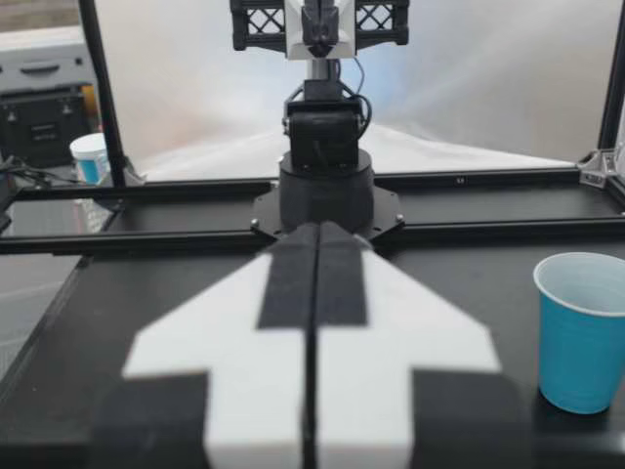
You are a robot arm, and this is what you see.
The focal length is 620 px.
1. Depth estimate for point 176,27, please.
Roughly 90.4 cm
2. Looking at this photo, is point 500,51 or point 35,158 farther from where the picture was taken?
Point 35,158
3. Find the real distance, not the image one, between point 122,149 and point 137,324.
Roughly 38.6 cm
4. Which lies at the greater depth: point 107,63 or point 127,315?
Point 107,63
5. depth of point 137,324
Roughly 67.4 cm
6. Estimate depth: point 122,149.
Roughly 96.3 cm
